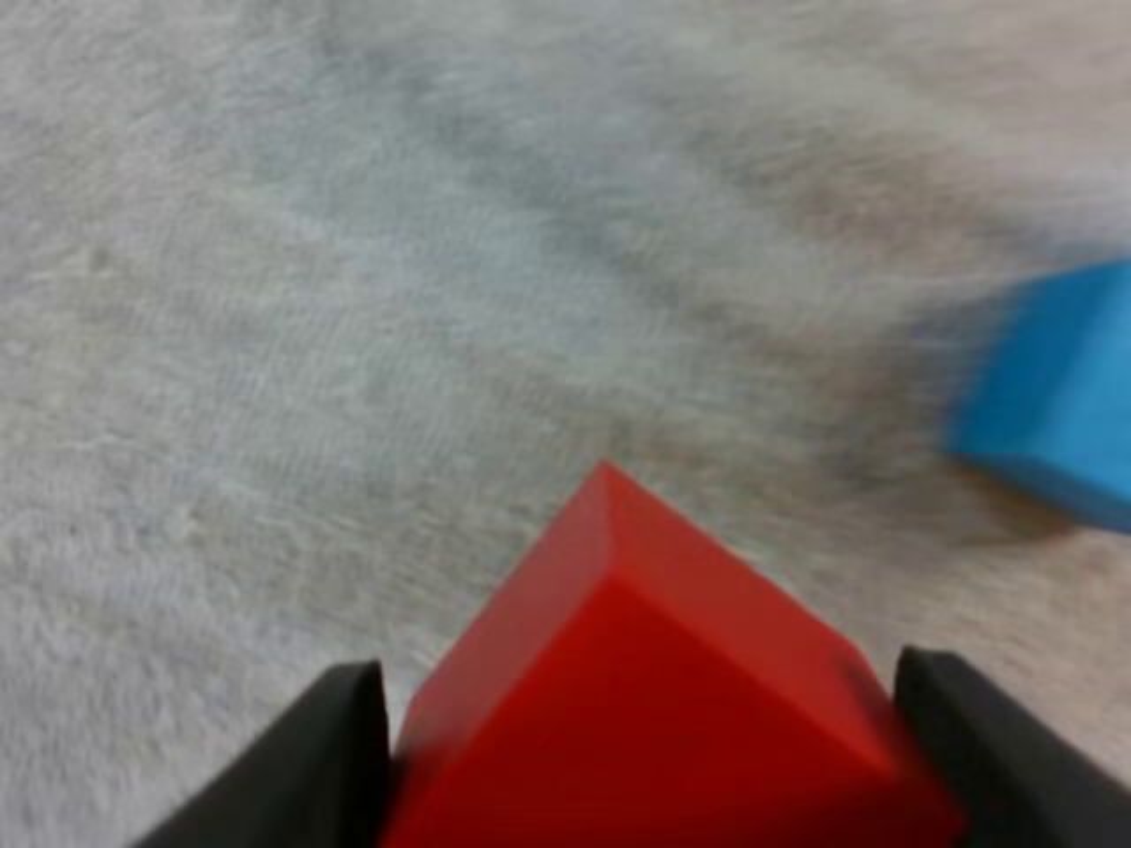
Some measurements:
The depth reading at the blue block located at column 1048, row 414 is 7.6 inches.
